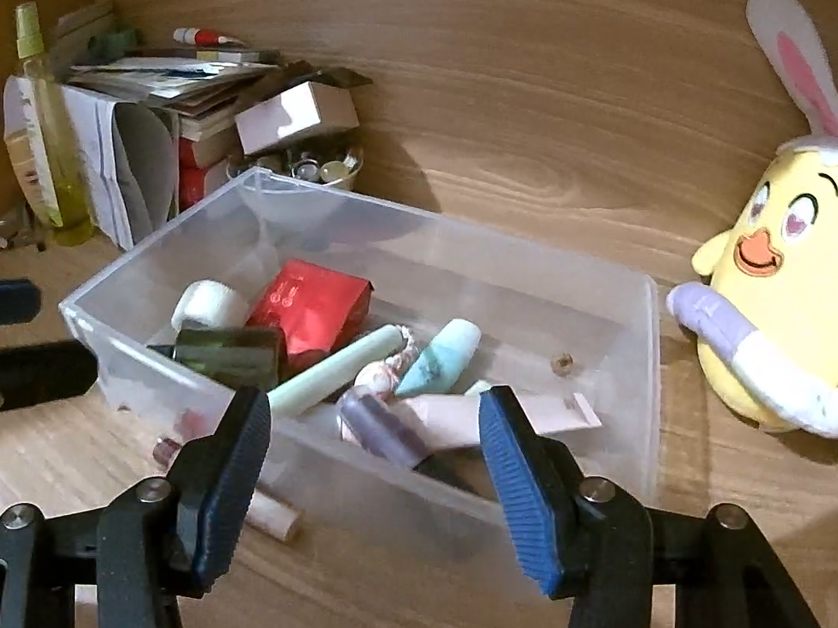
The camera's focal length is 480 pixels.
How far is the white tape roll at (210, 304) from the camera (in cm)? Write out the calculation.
Real size ≈ 4.0 cm
Opposite edges: (174, 309), (246, 300)
Size in pixels = √((246 − 174)² + (309 − 300)²) = 73 px
Depth = focal length × real size ÷ size in pixels = 480 × 4.0 ÷ 73 = 26.3 cm
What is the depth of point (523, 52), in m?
0.305
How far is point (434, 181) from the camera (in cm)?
39.4
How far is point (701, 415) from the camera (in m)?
0.239
